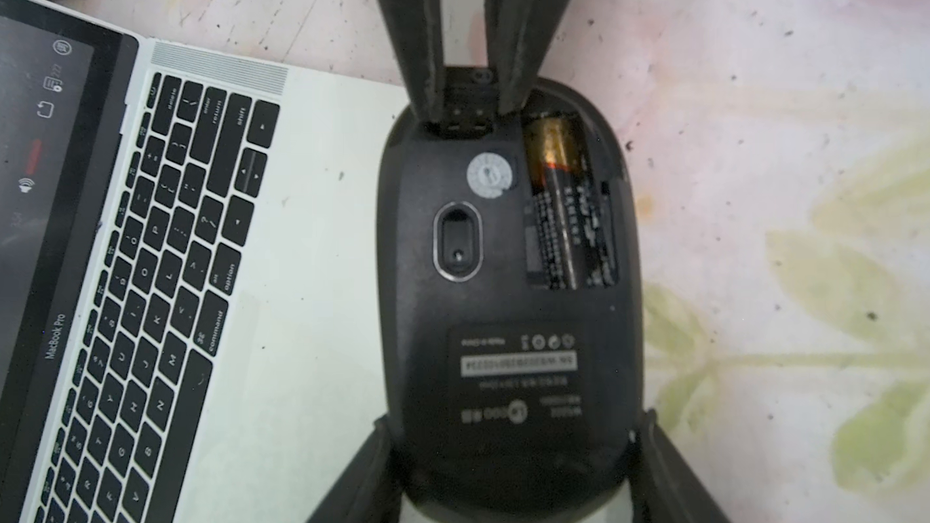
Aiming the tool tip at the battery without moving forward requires 1.1 cm to the right and 4.3 cm up.
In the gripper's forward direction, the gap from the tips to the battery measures 1.8 cm.
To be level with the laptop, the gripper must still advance 7.4 cm.
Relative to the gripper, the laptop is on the left.
